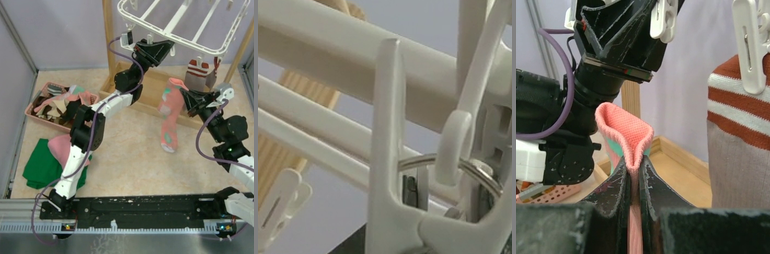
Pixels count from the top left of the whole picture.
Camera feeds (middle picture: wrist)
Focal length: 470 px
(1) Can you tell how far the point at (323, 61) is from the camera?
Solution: Somewhere near 0.136m.
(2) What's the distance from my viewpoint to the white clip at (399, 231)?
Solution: Approximately 0.075m.
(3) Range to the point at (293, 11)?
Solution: 0.132m.
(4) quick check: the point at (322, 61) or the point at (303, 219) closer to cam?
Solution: Should be the point at (322, 61).
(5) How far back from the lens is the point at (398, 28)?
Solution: Roughly 0.680m.
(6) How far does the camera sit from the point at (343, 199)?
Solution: Maybe 0.645m.
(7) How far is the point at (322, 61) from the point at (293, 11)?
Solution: It's about 0.015m.
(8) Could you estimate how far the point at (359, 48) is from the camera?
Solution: 0.126m from the camera.
